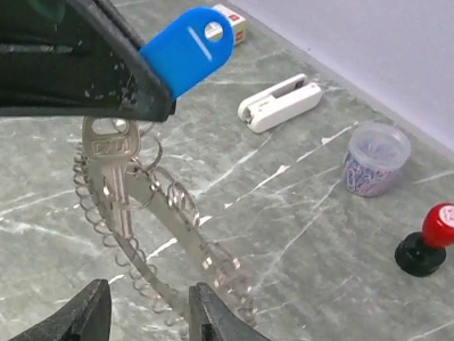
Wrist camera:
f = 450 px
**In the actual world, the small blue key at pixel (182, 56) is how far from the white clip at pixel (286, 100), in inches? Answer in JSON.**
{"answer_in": 16.2}

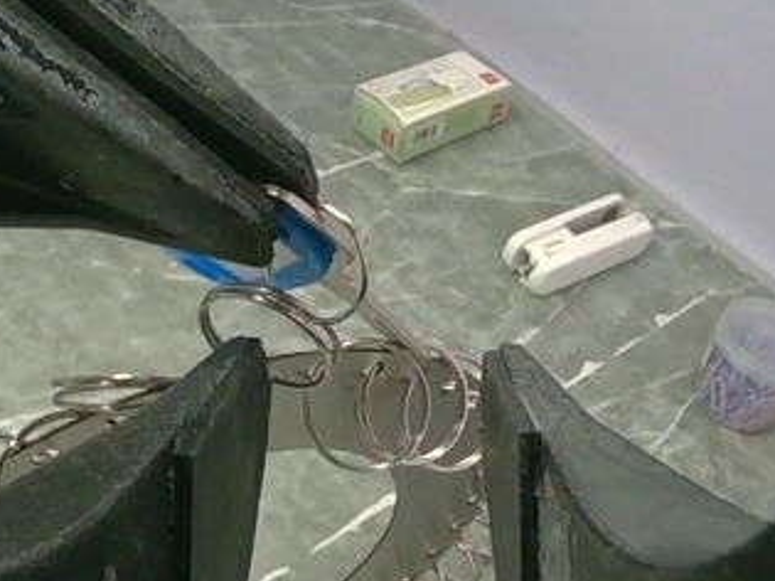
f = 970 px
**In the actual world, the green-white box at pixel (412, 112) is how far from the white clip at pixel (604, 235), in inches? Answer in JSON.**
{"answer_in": 6.3}

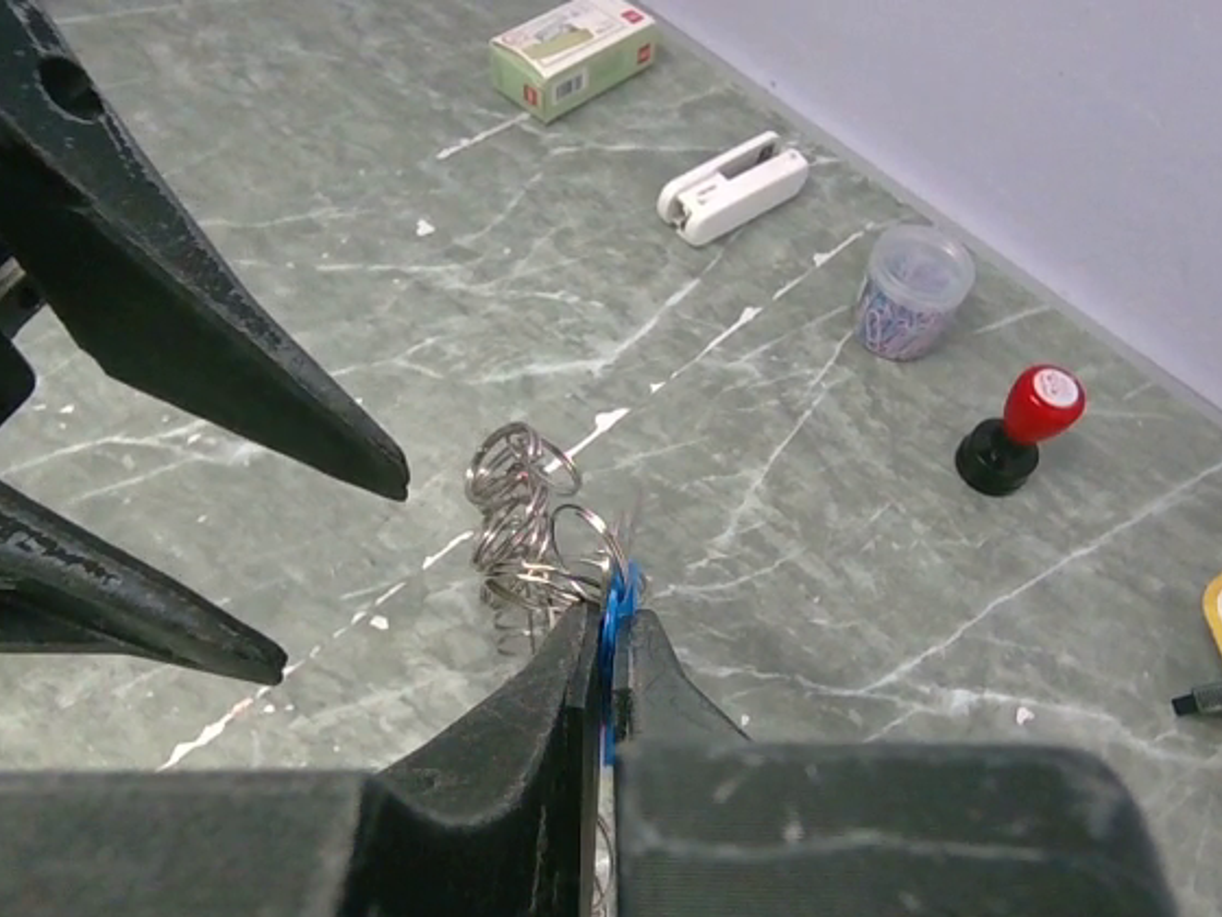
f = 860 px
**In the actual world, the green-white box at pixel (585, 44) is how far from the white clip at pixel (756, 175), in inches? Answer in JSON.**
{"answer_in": 6.1}

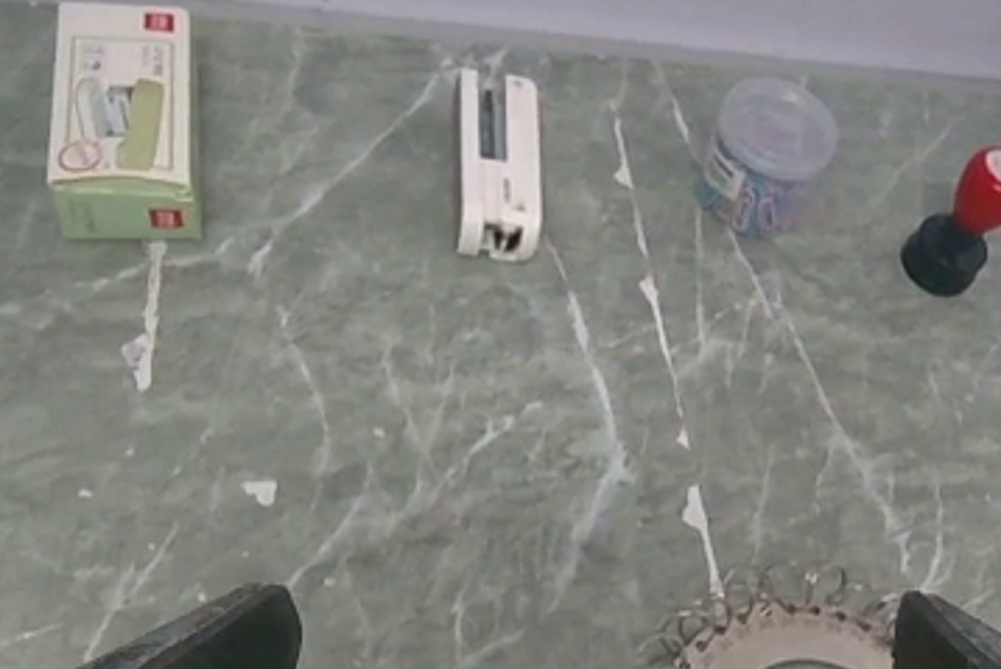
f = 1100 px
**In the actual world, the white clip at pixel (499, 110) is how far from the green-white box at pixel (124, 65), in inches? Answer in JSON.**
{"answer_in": 6.5}

